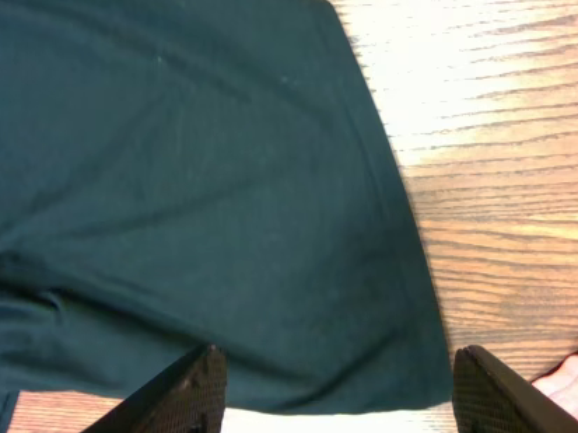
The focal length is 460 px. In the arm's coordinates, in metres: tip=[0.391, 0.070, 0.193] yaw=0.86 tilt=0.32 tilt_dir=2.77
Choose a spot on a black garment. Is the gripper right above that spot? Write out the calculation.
Black garment: at (153, 206)
Going straight down, the gripper lands at: (373, 217)
Offset right in the picture ≈ -0.149 m
Offset up in the picture ≈ 0.005 m
Picture right, in the arm's axes = (cos(yaw), sin(yaw)) = (cos(0.86), sin(0.86)) = (0.652, 0.758)
Picture up, in the arm's axes = (-sin(yaw), cos(yaw)) = (-0.758, 0.652)
Move = offset right × picture right + offset up × picture up = -0.149 × (0.652, 0.758) + 0.005 × (-0.758, 0.652) = (-0.101, -0.110) m
New position = tip + move = (0.391, 0.070) + (-0.101, -0.110) = (0.290, -0.040) m
Distance to move = √((-0.101)² + (-0.110)²) = 0.149 m
Lined up (within 0.02 m)? 0.149 ≥ 0.02, so no
